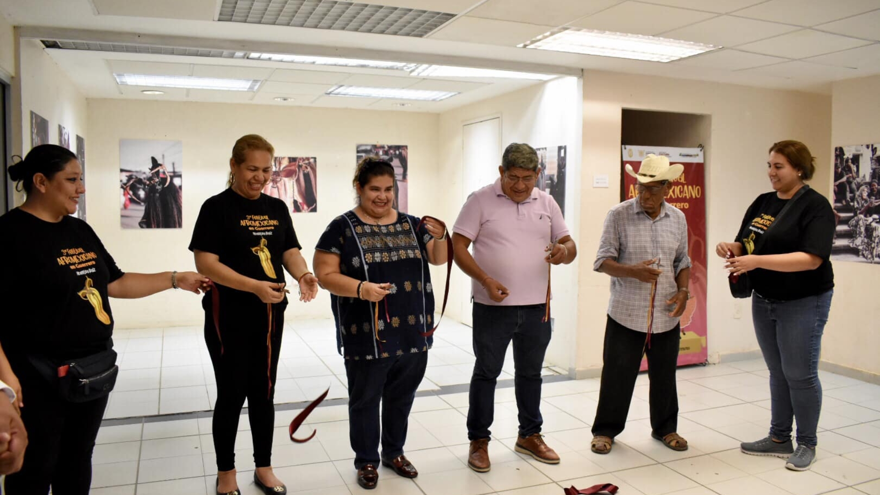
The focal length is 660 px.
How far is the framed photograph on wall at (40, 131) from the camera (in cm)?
442.2
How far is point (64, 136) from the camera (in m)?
5.531
